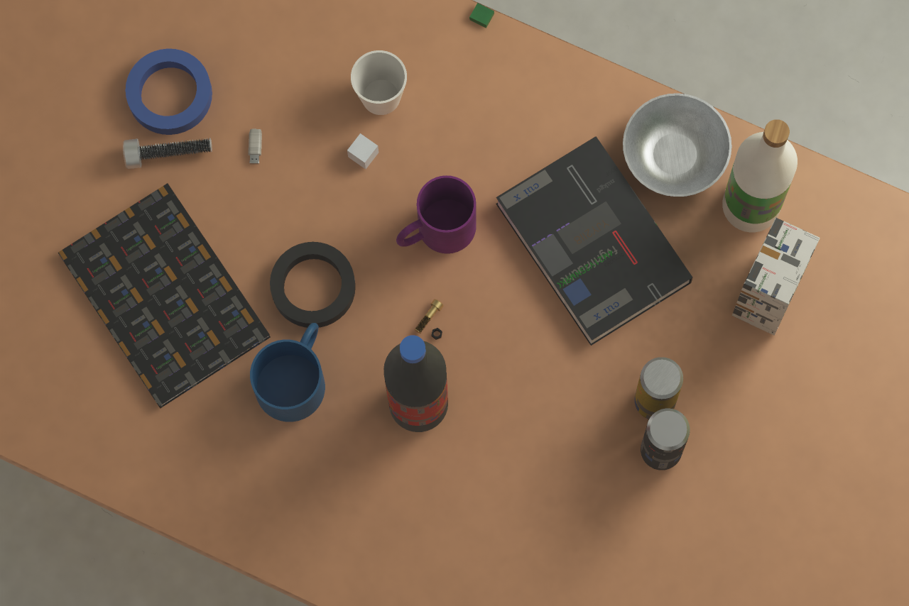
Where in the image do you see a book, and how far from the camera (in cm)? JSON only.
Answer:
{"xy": [594, 240], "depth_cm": 332.3}

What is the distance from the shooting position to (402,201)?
3.370 meters

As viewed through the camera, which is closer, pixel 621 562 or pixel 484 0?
pixel 621 562

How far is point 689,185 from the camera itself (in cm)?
335.7

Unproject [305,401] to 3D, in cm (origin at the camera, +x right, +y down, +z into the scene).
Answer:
(-18.7, 12.4, 322.6)

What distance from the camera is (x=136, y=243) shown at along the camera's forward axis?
131.69 inches

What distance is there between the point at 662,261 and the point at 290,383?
50.3 cm

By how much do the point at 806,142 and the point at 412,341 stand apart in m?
1.405

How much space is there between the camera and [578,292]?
3.306 meters

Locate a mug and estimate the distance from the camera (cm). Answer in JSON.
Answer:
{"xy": [288, 377], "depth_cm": 330.7}

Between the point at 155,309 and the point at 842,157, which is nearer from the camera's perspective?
the point at 155,309

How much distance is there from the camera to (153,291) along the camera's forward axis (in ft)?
10.920

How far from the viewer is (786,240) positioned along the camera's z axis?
10.453 feet

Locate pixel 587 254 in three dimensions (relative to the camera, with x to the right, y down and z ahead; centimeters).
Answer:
(17.1, -6.3, 331.9)

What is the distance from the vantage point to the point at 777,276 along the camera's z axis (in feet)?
10.416

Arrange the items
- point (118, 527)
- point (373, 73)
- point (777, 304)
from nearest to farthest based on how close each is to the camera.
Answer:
1. point (777, 304)
2. point (373, 73)
3. point (118, 527)

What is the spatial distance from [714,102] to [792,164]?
109.5cm

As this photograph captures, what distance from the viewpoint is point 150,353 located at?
10.851 ft

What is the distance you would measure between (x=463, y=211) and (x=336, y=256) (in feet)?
0.582
